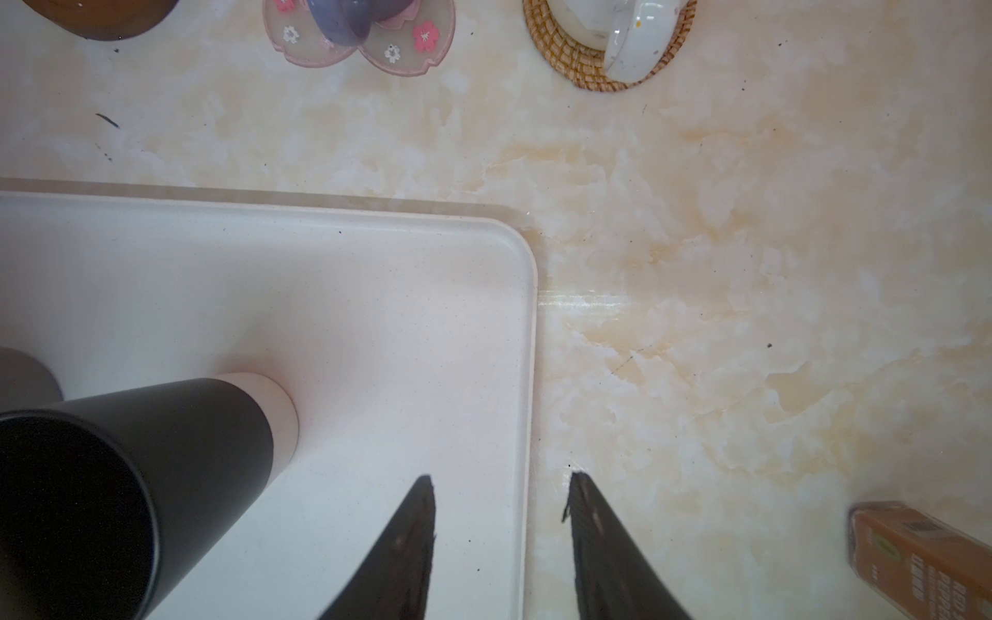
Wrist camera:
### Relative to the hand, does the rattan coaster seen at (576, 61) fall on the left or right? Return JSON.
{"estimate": "right"}

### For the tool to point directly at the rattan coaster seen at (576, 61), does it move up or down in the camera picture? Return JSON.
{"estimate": "up"}

